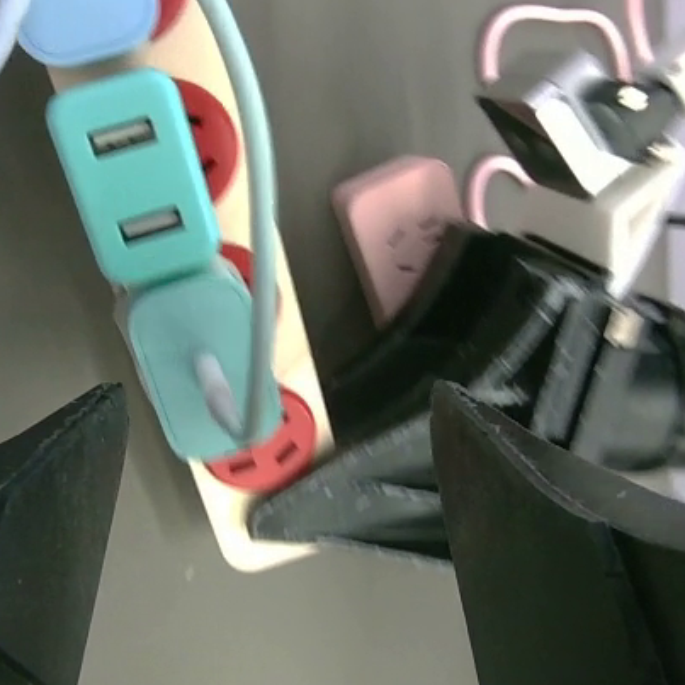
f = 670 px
If a photographer sorted just the teal USB adapter at (136,186) and the strip at (260,543) into near and far layers, would the strip at (260,543) go in the background or the foreground?
A: the background B: the foreground
A
Would the right arm have the shorter reach to the teal USB adapter at (136,186), if arms stood at the photo's left and right edges?
A: yes B: no
B
If the image is split into two equal columns numbered 0 and 1 from the right, which holds the teal plug at (192,361), column 0 or column 1?
A: column 0 B: column 1
B
In which direction, rightward or leftward from the camera, would a sideways sweep of the strip at (260,543) bring it into contact with the teal USB adapter at (136,186)?
A: rightward B: leftward
B
Which of the teal USB adapter at (136,186) or the teal plug at (192,361) leaves more empty space between itself and the top of the image?
A: the teal plug B: the teal USB adapter
A
